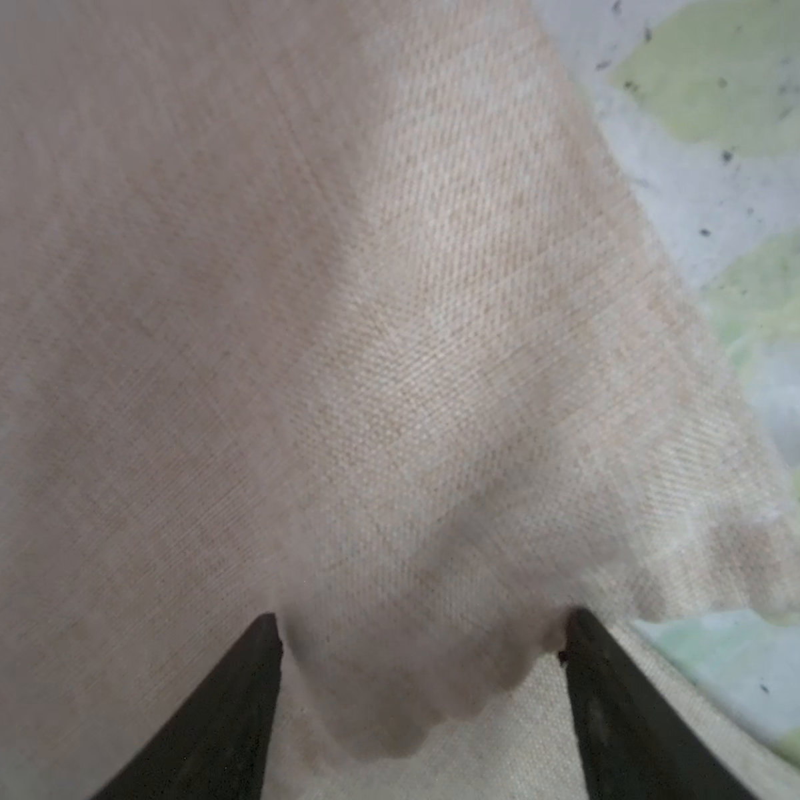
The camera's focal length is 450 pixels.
What horizontal-and-vertical displacement aligns the gripper with the beige woven drawstring pouch in mm?

38 to the left; 55 up

Report the distance the beige woven drawstring pouch lies ahead of the fingertips along the gripper's heading. (in mm) Digits only.

31

